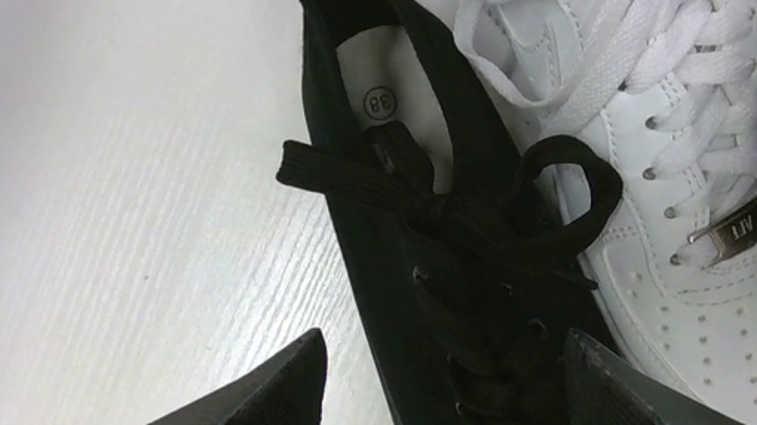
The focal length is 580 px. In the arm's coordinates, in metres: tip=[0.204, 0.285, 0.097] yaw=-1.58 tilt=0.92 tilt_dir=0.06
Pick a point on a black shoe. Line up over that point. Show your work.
Black shoe: at (471, 289)
Where the gripper would land: (450, 337)
Offset right in the picture ~ 0.006 m
Offset up in the picture ~ 0.014 m
Picture right, in the arm's axes = (cos(yaw), sin(yaw)) = (cos(-1.58), sin(-1.58)) = (-0.009, -1.000)
Picture up, in the arm's axes = (-sin(yaw), cos(yaw)) = (1.000, -0.009)
Move = offset right * picture right + offset up * picture up = 0.006 * (-0.009, -1.000) + 0.014 * (1.000, -0.009) = (0.014, -0.006) m
New position = tip + move = (0.204, 0.285) + (0.014, -0.006) = (0.218, 0.279) m
Distance to move = sqrt(0.014**2 + (-0.006)**2) = 0.015 m
Lined up already (within 0.02 m)? 0.015 < 0.02, so yes
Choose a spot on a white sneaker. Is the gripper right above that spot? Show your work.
White sneaker: at (636, 17)
Where the gripper would land: (450, 337)
Offset right in the picture ~ 0.046 m
Offset up in the picture ~ 0.076 m
Picture right, in the arm's axes = (cos(yaw), sin(yaw)) = (cos(-1.58), sin(-1.58)) = (-0.009, -1.000)
Picture up, in the arm's axes = (-sin(yaw), cos(yaw)) = (1.000, -0.009)
Move = offset right * picture right + offset up * picture up = 0.046 * (-0.009, -1.000) + 0.076 * (1.000, -0.009) = (0.076, -0.047) m
New position = tip + move = (0.204, 0.285) + (0.076, -0.047) = (0.280, 0.238) m
Distance to move = sqrt(0.076**2 + (-0.047)**2) = 0.089 m
Lined up (within 0.02 m)? 0.089 >= 0.02, so no
